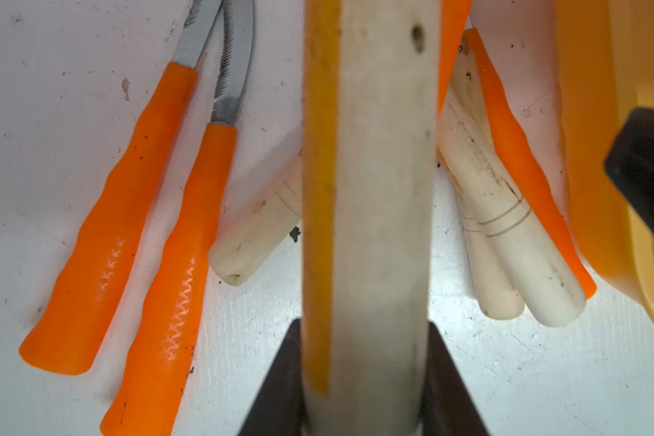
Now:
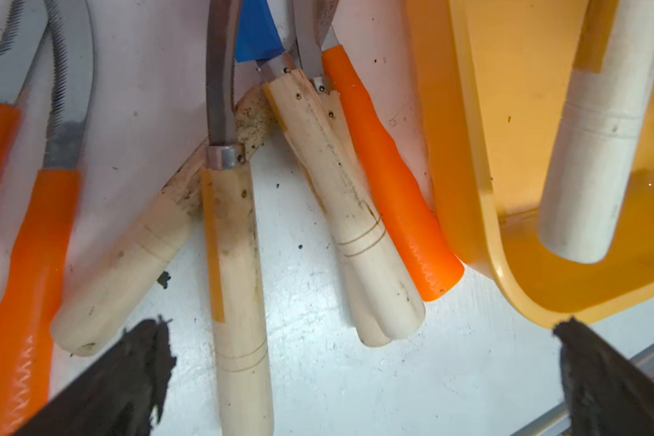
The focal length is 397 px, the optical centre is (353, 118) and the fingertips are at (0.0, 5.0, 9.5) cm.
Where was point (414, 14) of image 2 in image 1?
out of view
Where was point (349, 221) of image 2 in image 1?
[487, 199]
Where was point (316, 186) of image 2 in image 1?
[448, 161]
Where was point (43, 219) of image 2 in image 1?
[208, 164]
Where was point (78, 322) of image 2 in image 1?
[228, 254]
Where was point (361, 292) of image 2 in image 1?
[503, 272]
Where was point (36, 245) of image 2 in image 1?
[202, 184]
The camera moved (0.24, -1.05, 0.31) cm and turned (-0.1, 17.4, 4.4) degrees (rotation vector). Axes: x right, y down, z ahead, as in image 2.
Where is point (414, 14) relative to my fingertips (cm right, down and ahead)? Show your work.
Match in image 1: out of view, so can't triangulate
Depth by eye ≈ 23.5 cm
Right of the camera ≈ 3.6 cm
Down from the camera ≈ -5.8 cm
From the fingertips = (right, down, depth) − fingertips = (3.6, -5.8, 23.5) − (0.0, 5.0, 9.5) = (3.6, -10.8, 14.0) cm
Between the fingers? no
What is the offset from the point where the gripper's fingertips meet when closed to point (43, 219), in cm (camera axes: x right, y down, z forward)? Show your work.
Match in image 1: (208, 164)
Lens distortion: small, but non-square pixels can throw off triangulation
Depth by eye ≈ 16.6 cm
Right of the camera ≈ -13.0 cm
Down from the camera ≈ 3.9 cm
From the fingertips = (right, down, depth) − fingertips = (-13.0, 3.9, 16.6) − (0.0, 5.0, 9.5) = (-13.0, -1.1, 7.1) cm
Between the fingers? no
